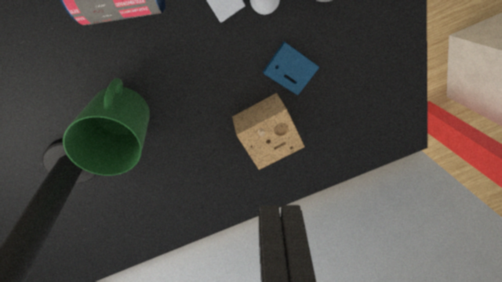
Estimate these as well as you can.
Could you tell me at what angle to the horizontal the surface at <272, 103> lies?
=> around 90°
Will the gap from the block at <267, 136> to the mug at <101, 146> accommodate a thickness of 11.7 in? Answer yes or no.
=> no
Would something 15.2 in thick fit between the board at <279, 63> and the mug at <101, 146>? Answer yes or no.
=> no
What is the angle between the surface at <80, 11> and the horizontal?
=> around 30°
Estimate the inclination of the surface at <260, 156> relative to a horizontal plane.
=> around 0°
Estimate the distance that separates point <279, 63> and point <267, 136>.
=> around 4.9 in
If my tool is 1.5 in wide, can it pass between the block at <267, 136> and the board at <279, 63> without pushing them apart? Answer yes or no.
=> no
